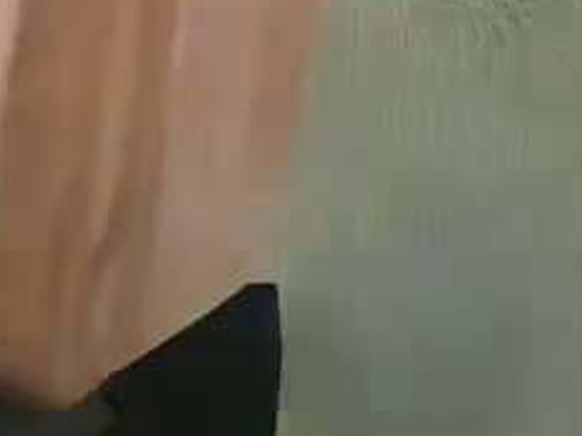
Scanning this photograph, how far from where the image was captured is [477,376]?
0.436ft

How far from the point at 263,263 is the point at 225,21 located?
0.045 meters

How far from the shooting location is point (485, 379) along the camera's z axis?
0.436ft

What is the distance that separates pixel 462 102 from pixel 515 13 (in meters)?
0.020

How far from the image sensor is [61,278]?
0.470 feet

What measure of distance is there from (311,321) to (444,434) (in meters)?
0.029

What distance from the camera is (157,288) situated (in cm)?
14.1

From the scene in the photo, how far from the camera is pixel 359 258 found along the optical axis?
0.139 m

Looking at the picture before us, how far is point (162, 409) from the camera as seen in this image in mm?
72

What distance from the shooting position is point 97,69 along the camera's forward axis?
0.150m

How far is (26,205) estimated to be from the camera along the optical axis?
0.146 m

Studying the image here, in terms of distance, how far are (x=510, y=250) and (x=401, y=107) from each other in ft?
0.103

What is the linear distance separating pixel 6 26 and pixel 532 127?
9.7cm

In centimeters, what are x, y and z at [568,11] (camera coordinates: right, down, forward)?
(5.0, -3.7, 14.2)

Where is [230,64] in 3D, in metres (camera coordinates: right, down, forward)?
(-0.011, -0.028, 0.147)

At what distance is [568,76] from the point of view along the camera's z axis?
0.140 meters

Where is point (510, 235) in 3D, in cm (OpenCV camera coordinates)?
(3.8, 0.3, 13.7)
